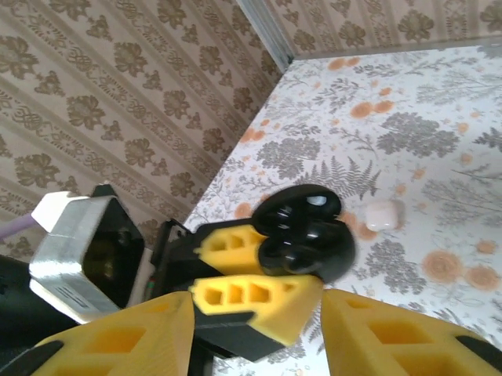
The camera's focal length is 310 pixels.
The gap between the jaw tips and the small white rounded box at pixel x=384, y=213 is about 38.9 cm.
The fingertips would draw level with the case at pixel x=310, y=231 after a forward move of 5.5 cm.
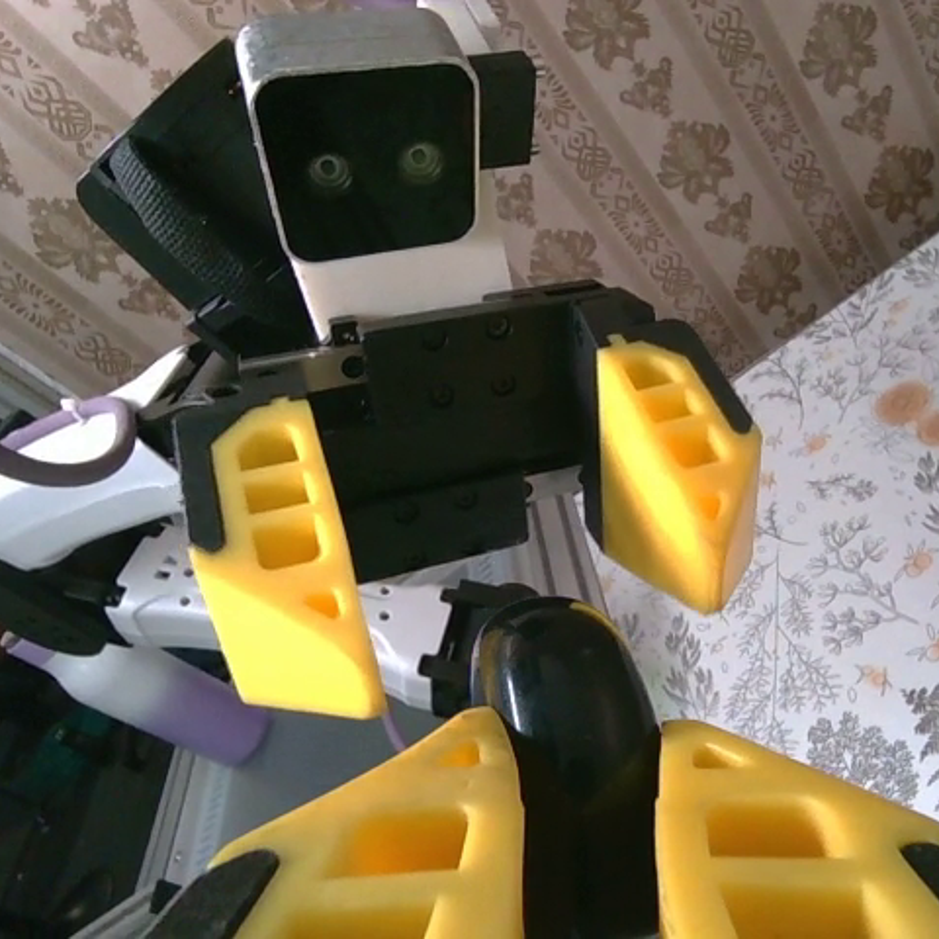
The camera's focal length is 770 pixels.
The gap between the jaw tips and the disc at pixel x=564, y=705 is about 1.2 cm.
